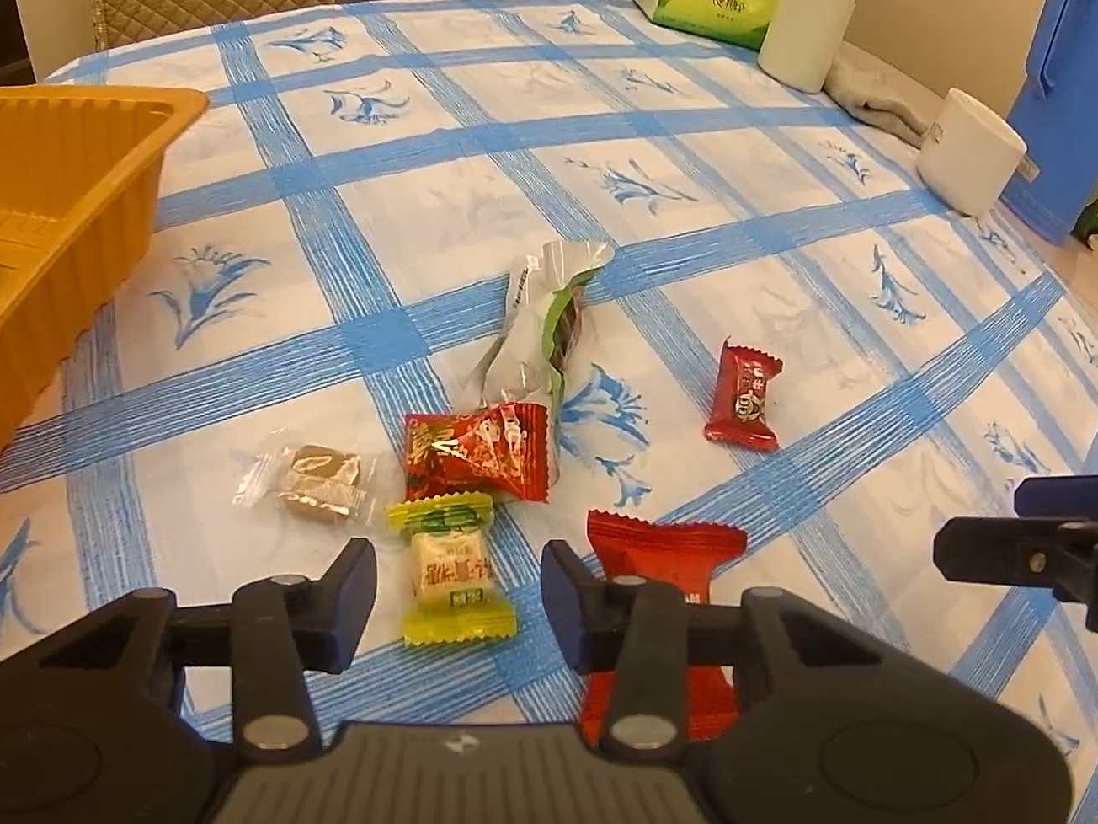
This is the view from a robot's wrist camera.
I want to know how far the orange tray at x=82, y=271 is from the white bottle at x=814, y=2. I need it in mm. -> 573
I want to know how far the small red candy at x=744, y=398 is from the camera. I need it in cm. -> 21.8
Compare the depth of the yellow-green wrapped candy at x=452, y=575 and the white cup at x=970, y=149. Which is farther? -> white cup
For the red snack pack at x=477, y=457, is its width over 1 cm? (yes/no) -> yes
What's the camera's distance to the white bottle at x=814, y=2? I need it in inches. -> 15.8
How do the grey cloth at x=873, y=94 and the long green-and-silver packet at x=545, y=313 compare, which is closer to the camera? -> long green-and-silver packet
